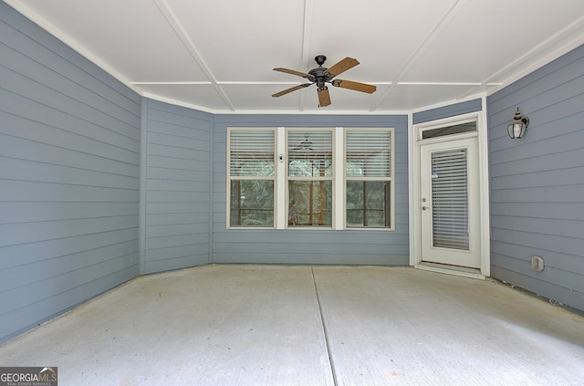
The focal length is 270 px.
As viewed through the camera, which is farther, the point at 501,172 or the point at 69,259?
the point at 501,172

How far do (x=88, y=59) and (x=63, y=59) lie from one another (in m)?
0.31

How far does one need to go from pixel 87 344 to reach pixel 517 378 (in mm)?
2843

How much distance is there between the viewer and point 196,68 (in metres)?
3.00

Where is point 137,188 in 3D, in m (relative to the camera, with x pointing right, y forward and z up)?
(-2.06, 3.57, 0.06)

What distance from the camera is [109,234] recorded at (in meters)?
3.04

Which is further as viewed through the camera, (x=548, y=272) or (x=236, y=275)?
(x=236, y=275)

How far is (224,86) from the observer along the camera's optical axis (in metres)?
3.43

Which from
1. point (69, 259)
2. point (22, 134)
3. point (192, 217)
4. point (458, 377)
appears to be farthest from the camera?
point (192, 217)

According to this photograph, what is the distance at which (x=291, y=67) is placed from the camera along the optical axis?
2922mm

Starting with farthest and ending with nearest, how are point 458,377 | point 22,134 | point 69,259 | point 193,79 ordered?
point 193,79 > point 69,259 > point 22,134 > point 458,377

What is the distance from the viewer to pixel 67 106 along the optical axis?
2498 mm

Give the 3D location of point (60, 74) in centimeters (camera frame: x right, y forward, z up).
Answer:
(-210, 243, 108)

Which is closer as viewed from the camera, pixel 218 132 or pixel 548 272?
pixel 548 272

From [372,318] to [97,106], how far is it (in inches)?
138

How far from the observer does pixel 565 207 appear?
8.46ft

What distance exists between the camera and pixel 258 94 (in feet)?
12.0

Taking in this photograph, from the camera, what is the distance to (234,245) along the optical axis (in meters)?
4.29

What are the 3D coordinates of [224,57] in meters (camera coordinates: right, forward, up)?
(-0.69, 2.76, 1.40)

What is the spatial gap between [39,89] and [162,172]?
169 cm

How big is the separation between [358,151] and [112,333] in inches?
149

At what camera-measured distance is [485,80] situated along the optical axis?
10.7 feet

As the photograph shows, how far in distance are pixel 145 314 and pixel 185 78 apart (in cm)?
261
